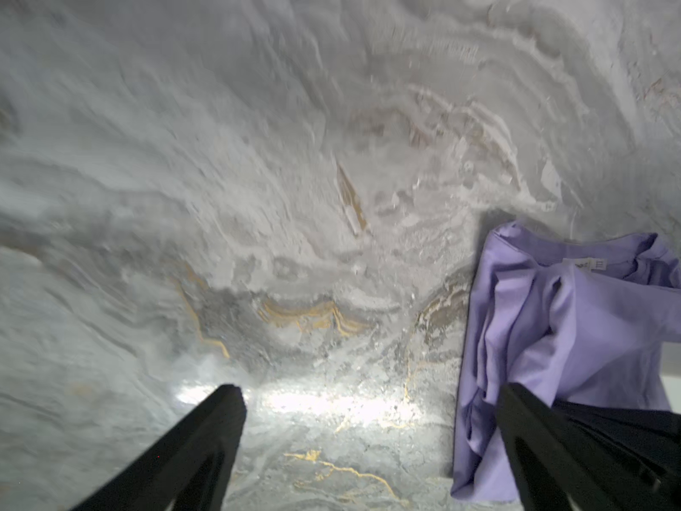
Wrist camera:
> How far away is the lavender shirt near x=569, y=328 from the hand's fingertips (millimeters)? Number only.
188
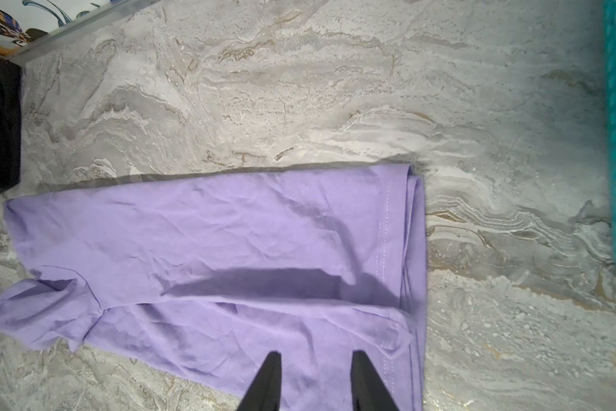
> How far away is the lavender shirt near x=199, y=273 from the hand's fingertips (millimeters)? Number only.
255
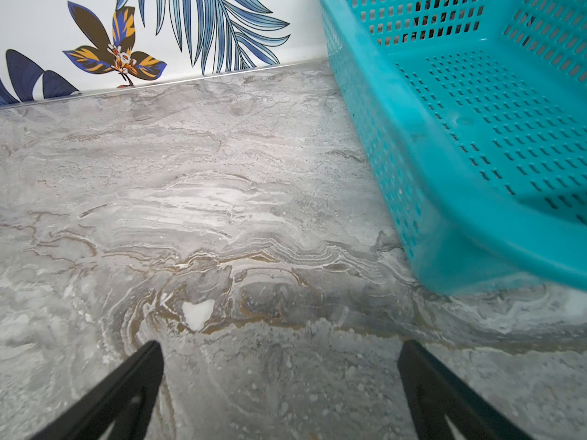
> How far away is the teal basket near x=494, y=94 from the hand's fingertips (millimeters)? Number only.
306
